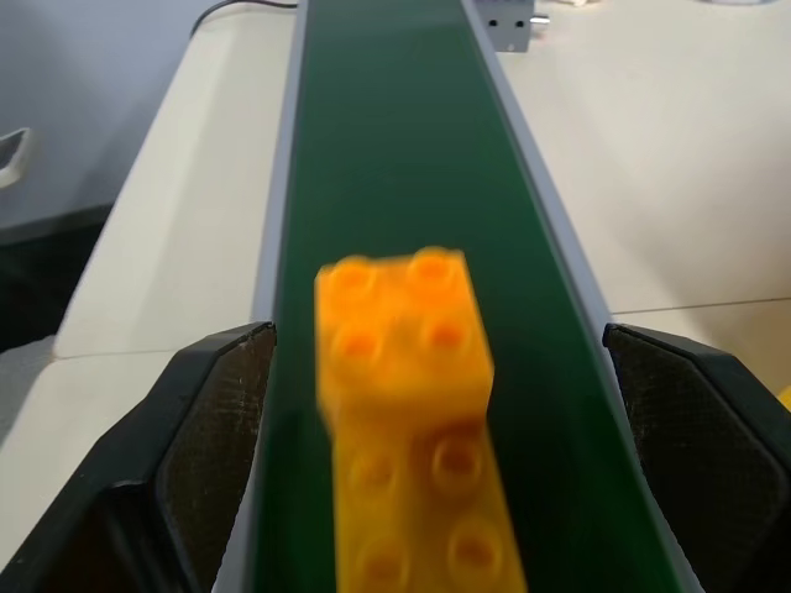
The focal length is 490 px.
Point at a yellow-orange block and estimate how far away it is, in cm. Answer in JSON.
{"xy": [402, 351], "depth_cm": 9.1}
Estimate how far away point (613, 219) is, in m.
0.250
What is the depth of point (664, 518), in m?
0.082
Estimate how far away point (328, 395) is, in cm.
8.9
